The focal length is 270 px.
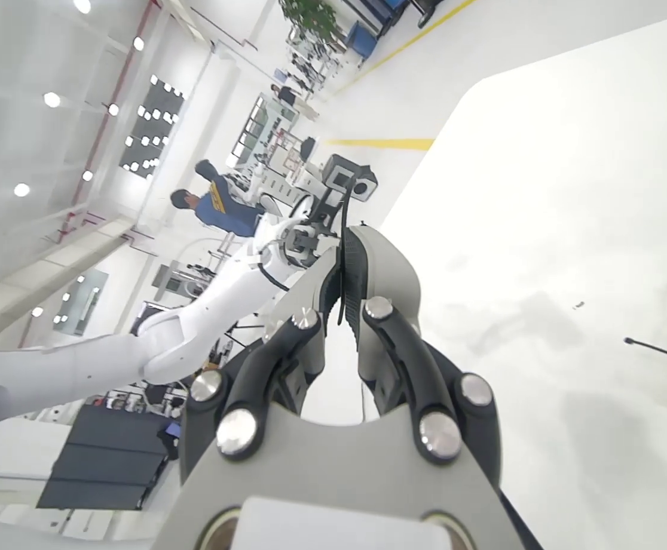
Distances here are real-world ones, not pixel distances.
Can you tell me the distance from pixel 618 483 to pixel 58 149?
24.045ft

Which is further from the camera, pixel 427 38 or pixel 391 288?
pixel 427 38

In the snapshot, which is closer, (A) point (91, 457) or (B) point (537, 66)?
(B) point (537, 66)

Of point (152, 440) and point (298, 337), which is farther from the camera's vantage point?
point (152, 440)

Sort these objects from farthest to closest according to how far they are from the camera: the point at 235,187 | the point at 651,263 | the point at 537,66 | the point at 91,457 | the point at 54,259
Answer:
the point at 54,259
the point at 91,457
the point at 235,187
the point at 537,66
the point at 651,263

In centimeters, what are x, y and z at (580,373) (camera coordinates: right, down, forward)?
(25.4, 9.9, 28.1)

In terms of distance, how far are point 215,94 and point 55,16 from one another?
2.435 metres

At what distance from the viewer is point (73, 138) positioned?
488.3 cm

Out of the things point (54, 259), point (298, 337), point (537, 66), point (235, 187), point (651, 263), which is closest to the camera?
point (298, 337)

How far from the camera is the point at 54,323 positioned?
5841 millimetres

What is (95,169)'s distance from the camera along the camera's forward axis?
5620mm

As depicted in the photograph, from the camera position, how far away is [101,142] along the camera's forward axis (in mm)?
5438

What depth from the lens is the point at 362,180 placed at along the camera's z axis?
31.5 cm

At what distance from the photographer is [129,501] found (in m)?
4.306

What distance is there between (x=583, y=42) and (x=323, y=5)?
4.364 m

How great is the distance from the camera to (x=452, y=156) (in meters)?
0.570

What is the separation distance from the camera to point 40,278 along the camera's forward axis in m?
5.324

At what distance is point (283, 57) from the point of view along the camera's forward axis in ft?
17.176

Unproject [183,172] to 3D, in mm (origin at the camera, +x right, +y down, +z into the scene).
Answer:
(-3468, -2420, 6019)

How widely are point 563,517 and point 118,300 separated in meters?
7.699

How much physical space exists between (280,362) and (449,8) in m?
3.932

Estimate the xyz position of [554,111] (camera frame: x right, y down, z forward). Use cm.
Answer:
(36.0, -26.6, 39.2)

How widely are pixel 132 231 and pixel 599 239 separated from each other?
7.865 meters
